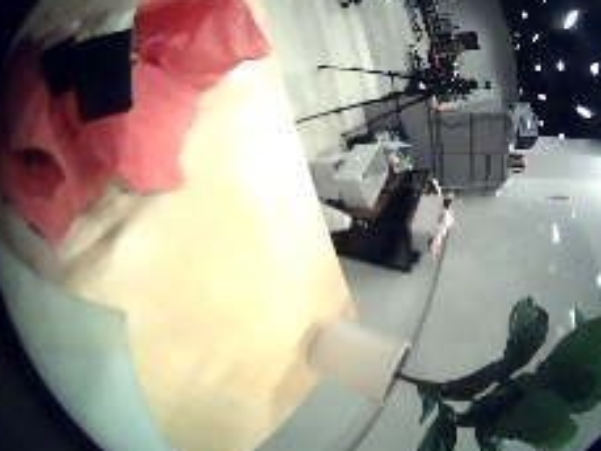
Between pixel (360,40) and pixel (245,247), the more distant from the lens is pixel (360,40).
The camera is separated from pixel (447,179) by five feet.
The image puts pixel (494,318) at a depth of two feet.
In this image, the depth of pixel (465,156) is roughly four feet.
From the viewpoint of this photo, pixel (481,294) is three feet away.
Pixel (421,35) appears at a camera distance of nine feet.
